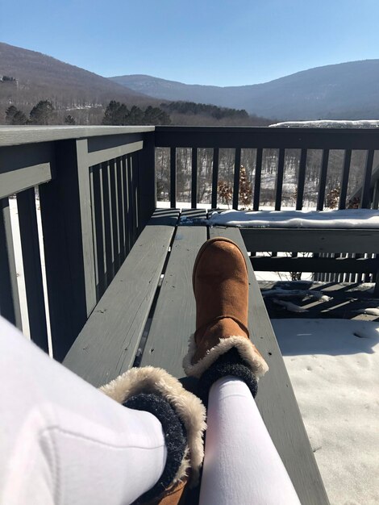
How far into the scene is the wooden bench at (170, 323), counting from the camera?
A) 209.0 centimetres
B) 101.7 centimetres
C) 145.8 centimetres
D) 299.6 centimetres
B)
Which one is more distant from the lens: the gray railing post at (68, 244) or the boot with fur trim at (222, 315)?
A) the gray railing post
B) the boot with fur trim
A)
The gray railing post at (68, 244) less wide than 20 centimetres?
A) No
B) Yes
B)
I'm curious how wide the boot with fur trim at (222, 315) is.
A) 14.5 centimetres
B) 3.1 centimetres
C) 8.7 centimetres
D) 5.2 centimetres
C)
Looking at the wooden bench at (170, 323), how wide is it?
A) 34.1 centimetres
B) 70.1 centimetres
A)
